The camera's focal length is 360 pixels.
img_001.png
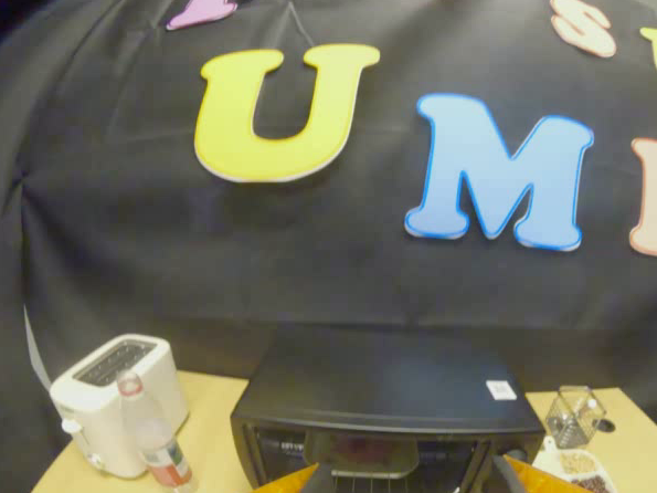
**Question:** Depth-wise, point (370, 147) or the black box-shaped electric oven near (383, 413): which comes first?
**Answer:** the black box-shaped electric oven near (383, 413)

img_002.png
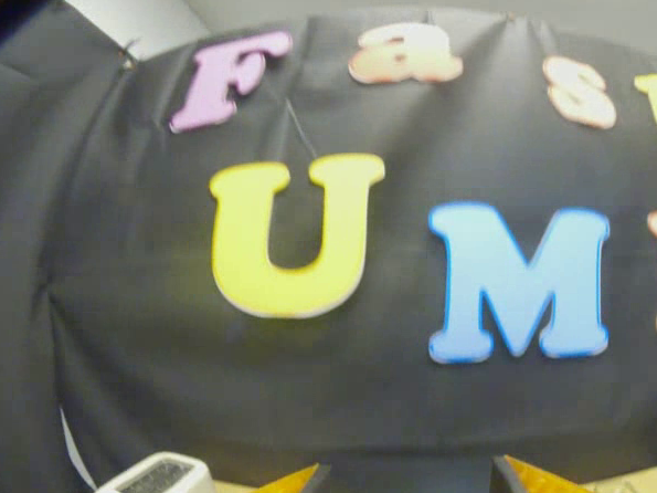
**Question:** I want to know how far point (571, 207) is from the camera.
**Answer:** ~575 millimetres

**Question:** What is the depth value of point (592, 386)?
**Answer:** ~502 millimetres

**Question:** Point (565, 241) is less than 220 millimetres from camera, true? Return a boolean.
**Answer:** false

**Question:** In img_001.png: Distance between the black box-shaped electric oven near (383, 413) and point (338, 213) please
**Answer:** ~392 millimetres

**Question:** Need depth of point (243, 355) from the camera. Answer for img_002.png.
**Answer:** ~659 millimetres

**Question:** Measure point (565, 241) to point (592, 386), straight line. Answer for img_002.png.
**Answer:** ~342 millimetres

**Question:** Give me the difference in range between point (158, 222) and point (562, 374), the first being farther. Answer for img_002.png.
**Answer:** ~224 millimetres

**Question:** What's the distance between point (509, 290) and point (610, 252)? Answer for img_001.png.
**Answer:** ~244 millimetres

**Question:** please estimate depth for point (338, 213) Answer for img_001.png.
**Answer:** ~618 millimetres

